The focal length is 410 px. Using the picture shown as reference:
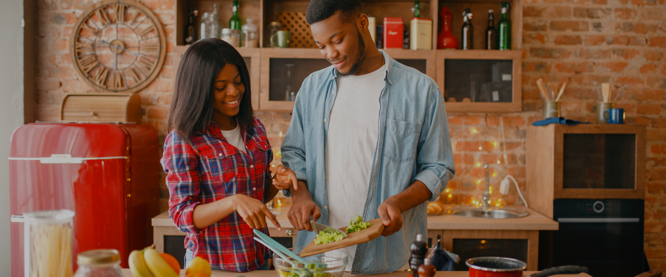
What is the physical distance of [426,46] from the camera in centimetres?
255

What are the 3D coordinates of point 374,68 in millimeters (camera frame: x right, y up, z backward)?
(143, 240, -1418)

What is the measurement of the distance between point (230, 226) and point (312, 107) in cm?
48

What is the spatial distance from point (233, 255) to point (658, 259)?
306 centimetres

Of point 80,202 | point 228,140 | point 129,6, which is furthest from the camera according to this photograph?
point 129,6

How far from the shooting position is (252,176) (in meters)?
1.28

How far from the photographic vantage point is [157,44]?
2.82 m

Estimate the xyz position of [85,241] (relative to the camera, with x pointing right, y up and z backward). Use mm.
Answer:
(-1345, -560, -2252)

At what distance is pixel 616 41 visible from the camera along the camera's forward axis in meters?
2.83

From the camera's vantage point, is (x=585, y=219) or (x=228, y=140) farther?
(x=585, y=219)

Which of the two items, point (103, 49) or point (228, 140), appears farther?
point (103, 49)

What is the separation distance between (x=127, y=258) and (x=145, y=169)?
1.80 ft

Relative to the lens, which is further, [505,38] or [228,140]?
[505,38]

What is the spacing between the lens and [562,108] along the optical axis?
2840mm

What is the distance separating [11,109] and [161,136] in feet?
3.02

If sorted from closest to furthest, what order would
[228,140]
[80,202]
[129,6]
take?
[228,140]
[80,202]
[129,6]

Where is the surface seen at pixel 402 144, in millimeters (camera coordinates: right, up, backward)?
(226, -20, -1343)

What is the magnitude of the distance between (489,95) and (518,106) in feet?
0.62

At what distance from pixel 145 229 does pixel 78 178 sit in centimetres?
52

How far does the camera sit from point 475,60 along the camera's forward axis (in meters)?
2.59

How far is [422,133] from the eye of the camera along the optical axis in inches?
54.2

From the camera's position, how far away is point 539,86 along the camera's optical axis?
8.82ft

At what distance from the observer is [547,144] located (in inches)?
99.3
